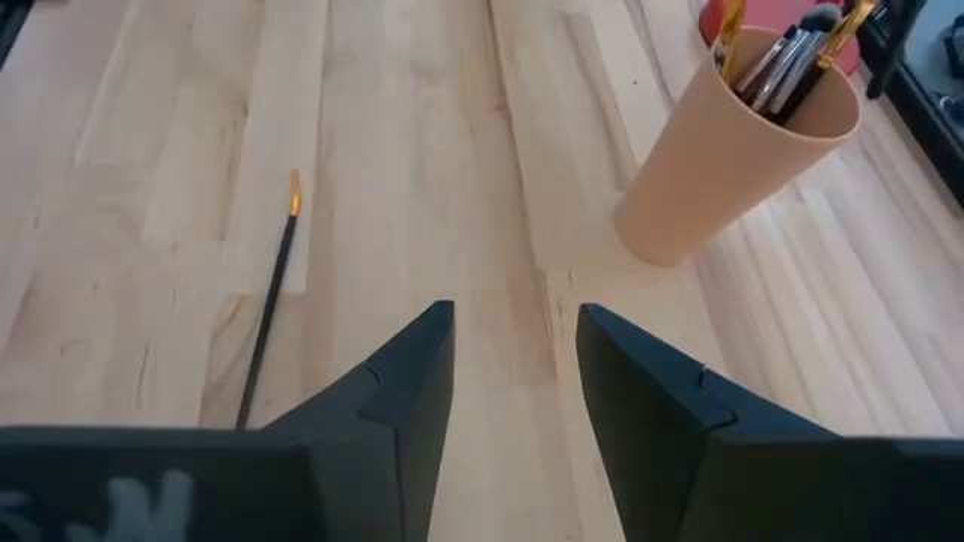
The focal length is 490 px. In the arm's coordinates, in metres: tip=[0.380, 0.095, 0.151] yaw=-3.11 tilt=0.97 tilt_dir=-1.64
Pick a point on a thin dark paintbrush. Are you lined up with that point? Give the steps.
Thin dark paintbrush: at (295, 182)
Where the gripper would land if it went straight down: (451, 492)
Gap right in the picture ≈ -0.107 m
Gap up in the picture ≈ 0.173 m
Picture right, in the arm's axes = (cos(yaw), sin(yaw)) = (cos(-3.11), sin(-3.11)) = (-1.000, -0.032)
Picture up, in the arm's axes = (-sin(yaw), cos(yaw)) = (0.032, -1.000)
Move = gap right × picture right + gap up × picture up = -0.107 × (-1.000, -0.032) + 0.173 × (0.032, -1.000) = (0.113, -0.170) m
Goal = tip + move = (0.380, 0.095) + (0.113, -0.170) = (0.493, -0.075) m
Distance to move = √(0.113² + (-0.170)²) = 0.204 m
Lined up (within 0.02 m)? 0.204 ≥ 0.02, so no
